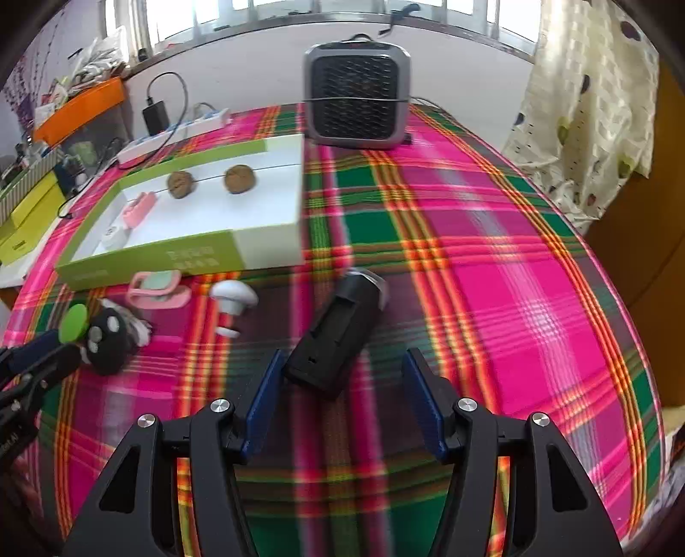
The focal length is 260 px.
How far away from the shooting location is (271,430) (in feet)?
0.352

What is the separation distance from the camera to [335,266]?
16.7 centimetres

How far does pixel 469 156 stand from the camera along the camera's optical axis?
0.284 metres

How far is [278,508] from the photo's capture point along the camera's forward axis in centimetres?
8.3

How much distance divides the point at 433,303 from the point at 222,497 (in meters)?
0.140

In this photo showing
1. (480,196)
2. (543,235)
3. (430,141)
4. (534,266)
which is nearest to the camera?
(534,266)

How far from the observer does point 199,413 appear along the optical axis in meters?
0.068

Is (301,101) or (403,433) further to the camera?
(301,101)

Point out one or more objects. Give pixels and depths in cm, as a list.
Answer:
- table [492, 279]: 15.9 cm
- black cylinder [338, 330]: 11.8 cm

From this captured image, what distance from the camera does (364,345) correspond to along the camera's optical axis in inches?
5.28

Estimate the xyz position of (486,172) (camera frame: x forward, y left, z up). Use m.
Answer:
(0.258, -0.175, 0.138)

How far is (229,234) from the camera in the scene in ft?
0.449

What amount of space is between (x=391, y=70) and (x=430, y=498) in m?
0.329

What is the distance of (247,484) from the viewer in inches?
3.49

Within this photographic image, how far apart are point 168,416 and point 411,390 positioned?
124mm

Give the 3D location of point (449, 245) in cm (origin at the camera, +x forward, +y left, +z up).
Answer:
(17.8, -7.8, 3.0)

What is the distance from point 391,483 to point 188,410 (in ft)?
0.345

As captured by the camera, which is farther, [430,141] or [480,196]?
[430,141]
